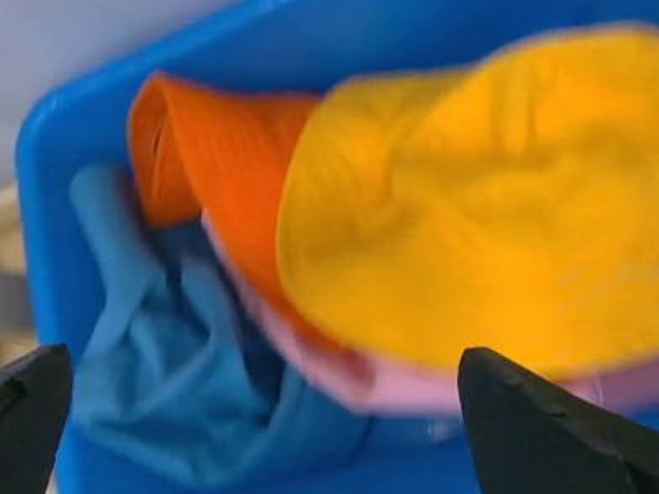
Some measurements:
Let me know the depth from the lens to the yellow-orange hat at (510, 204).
~31.7 cm.
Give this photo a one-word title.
Colourful
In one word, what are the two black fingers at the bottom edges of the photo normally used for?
Gripping
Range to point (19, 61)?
~40.3 cm.
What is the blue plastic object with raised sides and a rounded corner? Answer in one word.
Bin
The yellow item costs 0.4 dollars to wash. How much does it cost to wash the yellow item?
It costs 0.4 dollars to wash.
